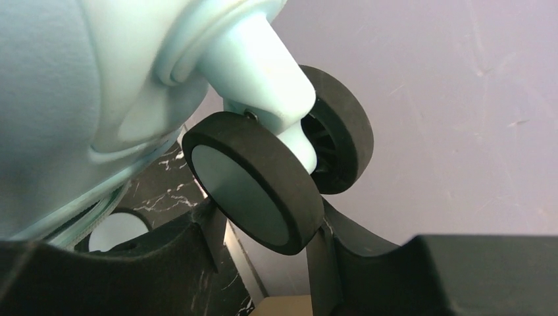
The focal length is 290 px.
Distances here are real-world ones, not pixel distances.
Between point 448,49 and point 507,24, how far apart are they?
0.032 metres

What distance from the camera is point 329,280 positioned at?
0.081m

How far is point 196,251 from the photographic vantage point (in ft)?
0.300

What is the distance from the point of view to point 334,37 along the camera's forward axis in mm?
229

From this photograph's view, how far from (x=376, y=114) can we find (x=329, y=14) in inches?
3.49

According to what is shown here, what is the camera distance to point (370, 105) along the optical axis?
0.231 metres

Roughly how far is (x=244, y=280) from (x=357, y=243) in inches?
11.94

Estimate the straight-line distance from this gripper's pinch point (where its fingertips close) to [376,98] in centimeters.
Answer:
13.3

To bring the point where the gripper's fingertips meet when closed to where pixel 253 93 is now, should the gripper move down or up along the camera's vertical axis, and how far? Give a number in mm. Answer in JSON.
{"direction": "up", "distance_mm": 36}

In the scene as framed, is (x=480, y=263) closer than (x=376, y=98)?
Yes

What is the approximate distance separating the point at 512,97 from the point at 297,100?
17.7 cm

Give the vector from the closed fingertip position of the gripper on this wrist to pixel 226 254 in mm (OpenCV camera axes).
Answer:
(-54, 91, 182)

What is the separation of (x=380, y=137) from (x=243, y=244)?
215 mm

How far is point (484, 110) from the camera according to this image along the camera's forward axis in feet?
0.628

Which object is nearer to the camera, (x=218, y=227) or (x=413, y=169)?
(x=218, y=227)

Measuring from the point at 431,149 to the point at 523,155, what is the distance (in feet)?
0.180

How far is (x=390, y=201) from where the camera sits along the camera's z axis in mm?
246

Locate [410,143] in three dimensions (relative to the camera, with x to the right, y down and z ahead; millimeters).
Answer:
(103, -14, 223)

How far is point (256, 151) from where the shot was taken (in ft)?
0.268

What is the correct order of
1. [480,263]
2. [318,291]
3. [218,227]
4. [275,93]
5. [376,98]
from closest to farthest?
[480,263] → [275,93] → [318,291] → [218,227] → [376,98]

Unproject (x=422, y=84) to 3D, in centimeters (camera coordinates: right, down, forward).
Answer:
(10.4, -5.6, 20.6)

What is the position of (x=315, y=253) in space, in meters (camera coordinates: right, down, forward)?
(0.014, 0.035, 0.109)

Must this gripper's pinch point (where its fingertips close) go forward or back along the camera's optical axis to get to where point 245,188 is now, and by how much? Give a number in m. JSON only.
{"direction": "back", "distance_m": 0.059}

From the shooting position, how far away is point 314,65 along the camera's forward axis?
246mm

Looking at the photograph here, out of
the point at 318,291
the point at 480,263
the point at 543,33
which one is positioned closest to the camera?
the point at 480,263

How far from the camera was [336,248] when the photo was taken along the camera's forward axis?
7.4 centimetres

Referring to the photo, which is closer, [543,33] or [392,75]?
[543,33]
